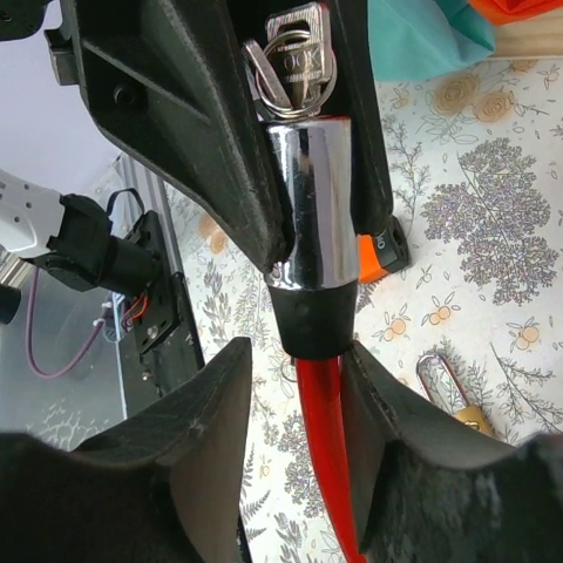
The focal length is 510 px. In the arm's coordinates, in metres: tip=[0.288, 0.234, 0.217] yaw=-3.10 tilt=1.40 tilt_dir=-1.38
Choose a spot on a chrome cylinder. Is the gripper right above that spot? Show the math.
Chrome cylinder: pixel (312, 141)
Where the gripper would land: (530, 443)
Offset right in the image ≈ 0.041 m, after correcting for the viewing angle (in raw pixels, the point is left of the landing spot)
Offset up in the image ≈ 0.025 m
Image right, in the arm's axes = (cos(yaw), sin(yaw)) = (cos(-3.10), sin(-3.10)) = (-0.999, -0.042)
Image up, in the arm's axes = (-sin(yaw), cos(yaw)) = (0.042, -0.999)
Move = offset right · image right + offset up · image up = 0.041 · (-0.999, -0.042) + 0.025 · (0.042, -0.999) = (-0.040, -0.027) m
New position = tip + move = (0.288, 0.234) + (-0.040, -0.027) = (0.248, 0.207) m
Length of the move = √((-0.040)² + (-0.027)²) = 0.048 m
Lined up (within 0.02 m)? 0.048 ≥ 0.02, so no
